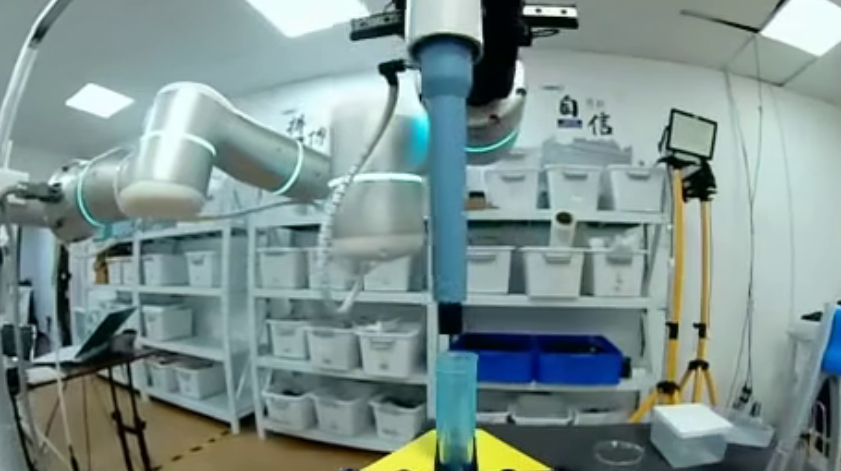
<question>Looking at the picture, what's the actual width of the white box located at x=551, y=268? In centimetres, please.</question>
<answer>about 26.1cm</answer>
